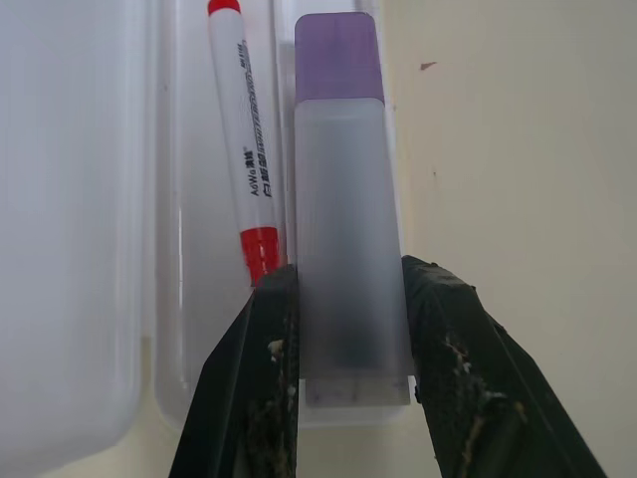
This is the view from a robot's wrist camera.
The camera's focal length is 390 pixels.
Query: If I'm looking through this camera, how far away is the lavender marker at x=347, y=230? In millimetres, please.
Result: 91 millimetres
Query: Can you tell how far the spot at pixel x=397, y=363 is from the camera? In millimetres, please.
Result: 82 millimetres
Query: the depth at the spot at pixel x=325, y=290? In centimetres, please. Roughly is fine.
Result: 9 centimetres
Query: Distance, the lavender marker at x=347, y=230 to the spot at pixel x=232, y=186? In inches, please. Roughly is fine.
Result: 3 inches
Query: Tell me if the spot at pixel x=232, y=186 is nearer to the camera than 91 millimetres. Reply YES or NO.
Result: NO
